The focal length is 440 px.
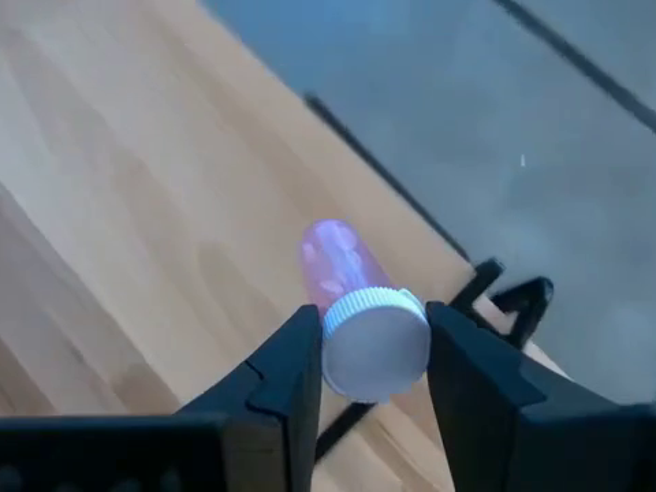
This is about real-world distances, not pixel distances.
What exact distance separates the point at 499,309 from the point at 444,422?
0.392 metres

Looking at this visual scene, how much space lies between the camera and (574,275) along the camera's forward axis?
4.466ft

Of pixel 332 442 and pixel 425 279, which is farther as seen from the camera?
pixel 425 279

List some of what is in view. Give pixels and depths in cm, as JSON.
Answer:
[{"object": "pink vial", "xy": [338, 264], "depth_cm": 14.8}]

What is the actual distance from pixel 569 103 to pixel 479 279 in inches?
61.24

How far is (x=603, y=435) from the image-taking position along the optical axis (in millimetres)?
44

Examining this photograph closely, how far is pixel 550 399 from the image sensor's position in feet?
0.201

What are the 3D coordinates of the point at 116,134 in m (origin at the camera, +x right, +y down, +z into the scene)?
(-0.148, -0.078, 0.310)

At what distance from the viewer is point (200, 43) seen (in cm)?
33.6

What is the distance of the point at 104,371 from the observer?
405 mm

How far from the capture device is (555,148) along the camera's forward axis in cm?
148.2

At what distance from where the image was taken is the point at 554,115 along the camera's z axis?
151.8 cm

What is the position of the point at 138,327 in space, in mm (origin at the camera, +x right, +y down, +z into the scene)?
(-118, 51, 276)

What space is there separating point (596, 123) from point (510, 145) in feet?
1.142

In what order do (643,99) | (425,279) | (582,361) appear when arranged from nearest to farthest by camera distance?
(425,279)
(582,361)
(643,99)

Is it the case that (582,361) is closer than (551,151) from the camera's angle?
Yes

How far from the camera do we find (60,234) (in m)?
0.288

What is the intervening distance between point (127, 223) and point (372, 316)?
24.8 centimetres
